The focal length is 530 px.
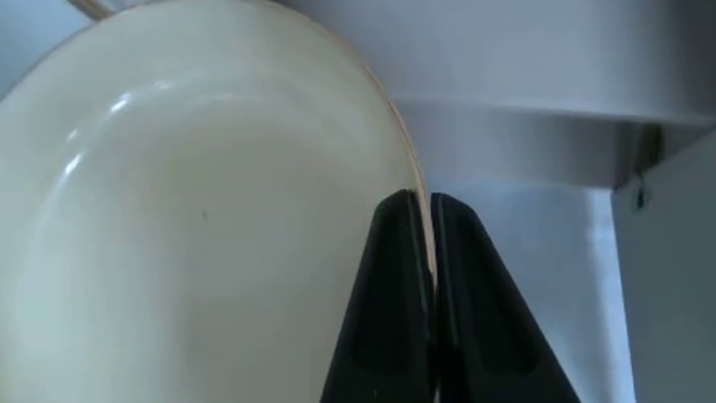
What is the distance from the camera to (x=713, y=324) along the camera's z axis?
0.47 m

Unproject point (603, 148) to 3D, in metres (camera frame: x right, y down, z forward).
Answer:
(0.346, -0.075, 0.734)

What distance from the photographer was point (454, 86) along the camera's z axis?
1.640 feet

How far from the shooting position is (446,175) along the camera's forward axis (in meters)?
0.79

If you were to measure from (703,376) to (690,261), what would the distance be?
11.2 cm

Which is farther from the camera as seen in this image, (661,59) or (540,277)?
(540,277)

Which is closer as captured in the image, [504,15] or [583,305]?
[504,15]

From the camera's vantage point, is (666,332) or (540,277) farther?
(540,277)

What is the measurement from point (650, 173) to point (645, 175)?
1.9cm

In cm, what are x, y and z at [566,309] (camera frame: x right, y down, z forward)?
(33.1, 17.3, 82.0)

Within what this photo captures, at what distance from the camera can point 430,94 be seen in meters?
0.50

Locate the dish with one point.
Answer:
[161, 258]

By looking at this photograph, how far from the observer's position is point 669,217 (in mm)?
560

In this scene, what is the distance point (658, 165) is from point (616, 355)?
35.8 centimetres

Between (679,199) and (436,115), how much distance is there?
0.35 meters

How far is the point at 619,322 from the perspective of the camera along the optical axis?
0.80m

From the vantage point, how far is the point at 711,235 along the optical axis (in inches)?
18.39

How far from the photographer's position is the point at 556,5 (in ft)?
1.59
